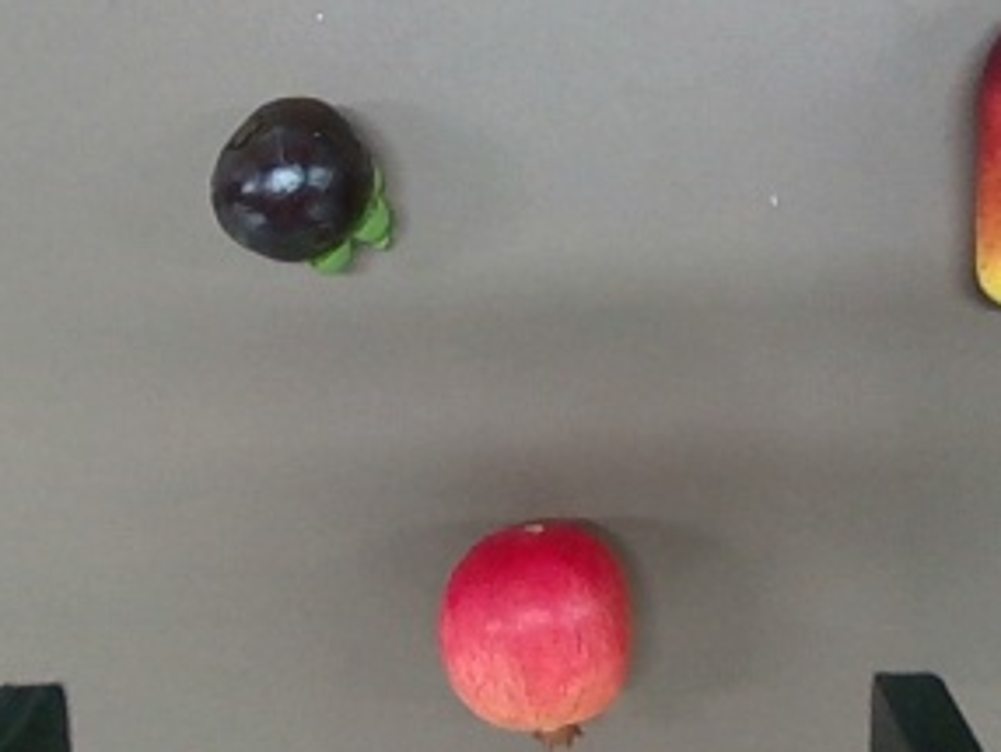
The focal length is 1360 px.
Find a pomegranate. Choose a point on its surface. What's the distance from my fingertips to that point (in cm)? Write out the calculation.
Where the fingertips would meet: at (478, 709), depth: about 16.4 cm
Pomegranate: at (537, 627), depth: about 50.1 cm
Ahead = object depth - fingertip depth = 50.1 - 16.4 = 33.7 cm
Right of the fingertips: about 0.0 cm
Down from the fingertips: about 9.7 cm
Distance = sqrt(ahead^2 + right^2 + down^2) = sqrt(33.7^2 + 0.0^2 + 9.7^2) = 35.1 cm
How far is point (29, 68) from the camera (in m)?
0.552
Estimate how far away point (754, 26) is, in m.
0.528
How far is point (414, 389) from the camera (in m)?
0.559
